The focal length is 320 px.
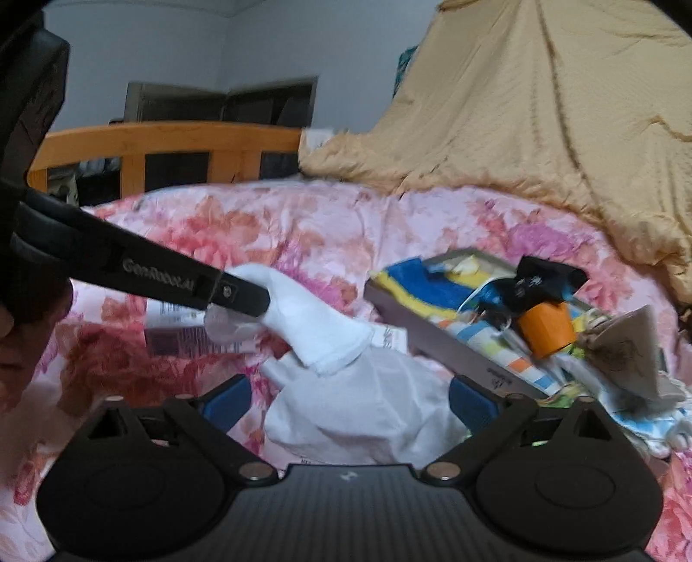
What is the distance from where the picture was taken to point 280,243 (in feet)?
1.214

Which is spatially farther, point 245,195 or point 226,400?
point 245,195

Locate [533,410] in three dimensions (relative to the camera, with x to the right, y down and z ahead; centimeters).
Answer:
(5.2, 3.1, 7.7)

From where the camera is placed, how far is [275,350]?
0.687ft

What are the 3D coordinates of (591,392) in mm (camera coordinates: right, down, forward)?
(196, 75, 198)

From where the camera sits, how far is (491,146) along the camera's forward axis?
2.053 ft

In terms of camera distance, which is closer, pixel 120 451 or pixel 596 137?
pixel 120 451

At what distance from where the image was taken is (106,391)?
0.478 feet

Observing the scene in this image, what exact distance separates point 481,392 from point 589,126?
83.1cm

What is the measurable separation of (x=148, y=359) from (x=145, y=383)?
3.2cm

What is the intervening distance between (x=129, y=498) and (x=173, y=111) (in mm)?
2172

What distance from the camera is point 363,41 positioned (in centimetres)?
110.3

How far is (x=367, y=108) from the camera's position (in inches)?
47.16

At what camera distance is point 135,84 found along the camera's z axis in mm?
1116

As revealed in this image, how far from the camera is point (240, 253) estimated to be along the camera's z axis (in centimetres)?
33.4

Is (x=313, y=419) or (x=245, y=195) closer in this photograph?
(x=313, y=419)

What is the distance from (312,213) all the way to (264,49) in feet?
6.019
